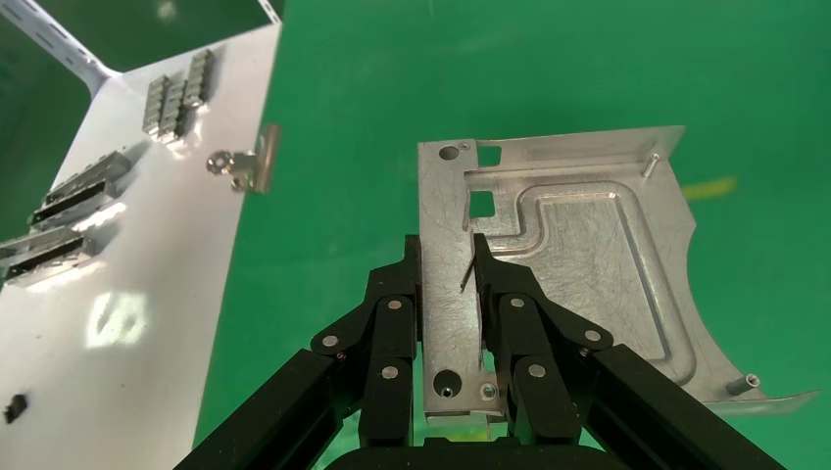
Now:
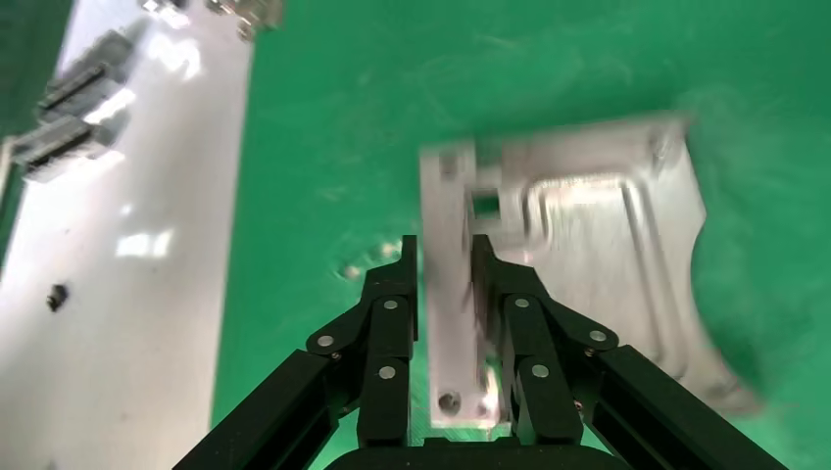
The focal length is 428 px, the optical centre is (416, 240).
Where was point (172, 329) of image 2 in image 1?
[138, 437]
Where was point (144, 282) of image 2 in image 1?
[113, 387]
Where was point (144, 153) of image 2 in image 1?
[126, 258]
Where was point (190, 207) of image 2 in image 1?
[166, 315]
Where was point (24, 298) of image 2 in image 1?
out of view
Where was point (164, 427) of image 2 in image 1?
out of view
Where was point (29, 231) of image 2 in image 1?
out of view
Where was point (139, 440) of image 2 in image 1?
out of view
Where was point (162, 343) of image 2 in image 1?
[125, 451]
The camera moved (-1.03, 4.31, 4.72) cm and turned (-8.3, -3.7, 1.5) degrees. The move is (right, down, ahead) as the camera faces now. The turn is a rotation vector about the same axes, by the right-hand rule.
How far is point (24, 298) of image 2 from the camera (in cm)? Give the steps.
Same point in image 1: out of view, so can't triangulate
Estimated depth ≈ 38.9 cm
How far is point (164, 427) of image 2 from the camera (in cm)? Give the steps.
Same point in image 1: out of view, so can't triangulate
Estimated depth ≈ 29.4 cm
